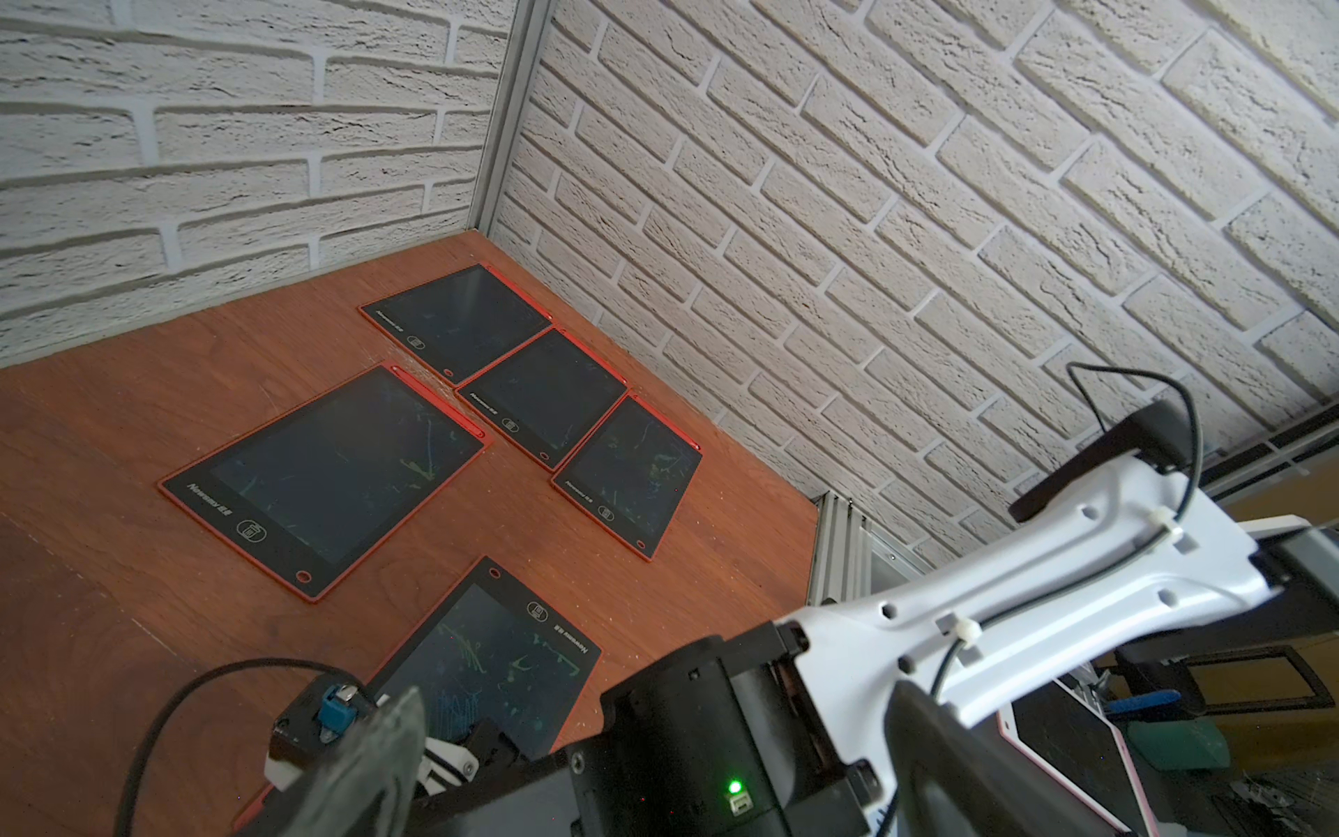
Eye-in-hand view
What's the distance to the skewed tablet at column 462, row 318 from the camera position, in cm? 60.8
Measure the width of the writing tablet at column 309, row 489 from the image. Measure in cm. 14.5
What's the range from the camera to the writing tablet at column 309, row 489, in cm? 39.8
